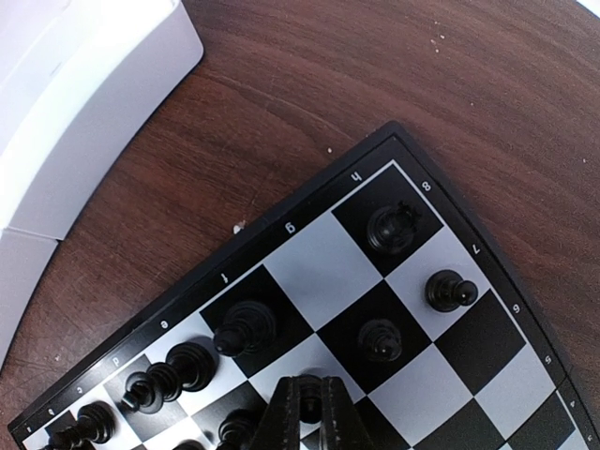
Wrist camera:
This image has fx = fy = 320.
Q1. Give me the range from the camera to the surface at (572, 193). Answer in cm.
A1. The camera is 12.9 cm from the surface at (572, 193).

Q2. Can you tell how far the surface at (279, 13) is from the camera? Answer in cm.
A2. Looks like 15.8 cm.

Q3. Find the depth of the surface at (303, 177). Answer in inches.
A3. Depth: 5.4 in.

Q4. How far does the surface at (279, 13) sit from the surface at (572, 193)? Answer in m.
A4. I'd say 0.194 m.

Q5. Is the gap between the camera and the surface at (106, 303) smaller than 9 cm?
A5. no

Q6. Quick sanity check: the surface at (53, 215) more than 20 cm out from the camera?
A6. no

